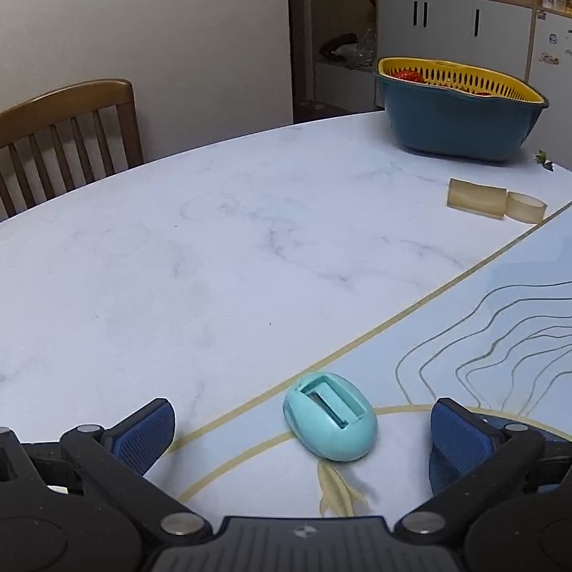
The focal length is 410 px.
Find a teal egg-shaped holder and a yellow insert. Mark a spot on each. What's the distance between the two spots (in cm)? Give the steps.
Teal egg-shaped holder: pixel (331, 425), depth ≈ 14.6 cm
Yellow insert: pixel (470, 78), depth ≈ 41.7 cm
Offset in the image plane ≈ 37.3 cm
Depth offset = 41.7 − 14.6 = 27.1 cm
Total distance = √(offset in the image plane² + depth offset²) = √(37.3² + 27.1²) = 46.1 cm
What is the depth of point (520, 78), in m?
1.56
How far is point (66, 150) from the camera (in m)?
0.82
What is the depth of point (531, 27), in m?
1.37
